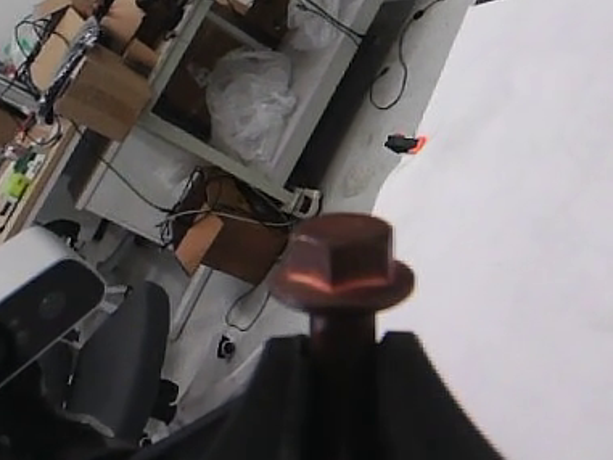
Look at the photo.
Give me the depth of the spot at 41,129. Tell me briefly.
2733 mm, roughly.
camera to the copper bolt at 340,277 distance pls
Tell me briefly.
106 mm, roughly.
Can you tell me whether the spot at 374,423 or the spot at 567,235 is closer to the camera? Tell me briefly.
The spot at 374,423 is nearer the lens.
